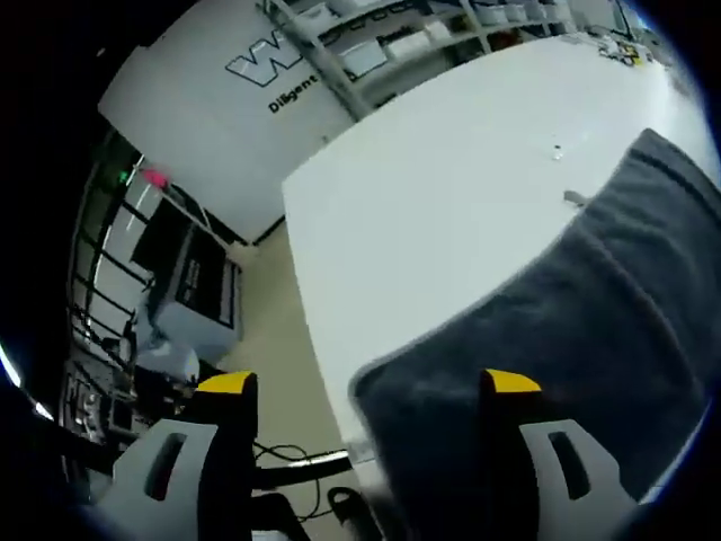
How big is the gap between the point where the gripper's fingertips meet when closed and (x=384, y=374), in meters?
0.118

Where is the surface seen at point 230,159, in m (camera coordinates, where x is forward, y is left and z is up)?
(1.831, 1.274, 1.027)

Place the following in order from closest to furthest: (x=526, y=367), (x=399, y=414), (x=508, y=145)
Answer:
1. (x=526, y=367)
2. (x=399, y=414)
3. (x=508, y=145)

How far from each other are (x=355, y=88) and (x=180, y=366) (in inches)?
108.15

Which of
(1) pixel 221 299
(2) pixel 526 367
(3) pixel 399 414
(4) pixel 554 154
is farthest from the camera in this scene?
(1) pixel 221 299

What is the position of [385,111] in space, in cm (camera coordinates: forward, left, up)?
(60.8, -6.4, 47.5)

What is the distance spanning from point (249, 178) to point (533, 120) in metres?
2.327

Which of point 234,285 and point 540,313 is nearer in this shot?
point 540,313

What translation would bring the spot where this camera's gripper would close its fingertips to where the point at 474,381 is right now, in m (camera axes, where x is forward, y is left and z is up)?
(0.052, -0.099, -0.049)

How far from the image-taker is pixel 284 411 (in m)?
1.212

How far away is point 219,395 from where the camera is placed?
7.8 centimetres

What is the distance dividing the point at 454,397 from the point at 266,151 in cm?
240.5

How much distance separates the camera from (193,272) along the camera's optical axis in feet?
5.172

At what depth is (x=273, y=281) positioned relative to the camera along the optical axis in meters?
1.910

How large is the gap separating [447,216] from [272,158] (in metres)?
2.250

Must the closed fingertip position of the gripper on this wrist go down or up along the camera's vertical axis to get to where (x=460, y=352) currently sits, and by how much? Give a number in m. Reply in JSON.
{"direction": "down", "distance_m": 0.027}

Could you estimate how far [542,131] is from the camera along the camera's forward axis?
266mm

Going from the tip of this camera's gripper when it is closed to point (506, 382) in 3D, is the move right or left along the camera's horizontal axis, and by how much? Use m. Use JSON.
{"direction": "right", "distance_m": 0.069}

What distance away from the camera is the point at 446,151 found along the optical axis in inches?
14.18

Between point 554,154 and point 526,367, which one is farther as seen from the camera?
point 554,154

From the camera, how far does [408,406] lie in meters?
0.194

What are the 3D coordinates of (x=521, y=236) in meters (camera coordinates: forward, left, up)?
(0.221, -0.172, 0.035)

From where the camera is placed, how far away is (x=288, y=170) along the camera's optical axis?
216.9 cm

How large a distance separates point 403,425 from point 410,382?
0.143 ft

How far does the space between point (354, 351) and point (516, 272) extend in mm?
196

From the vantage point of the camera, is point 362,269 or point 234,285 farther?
point 234,285

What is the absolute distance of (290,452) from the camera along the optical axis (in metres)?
1.043
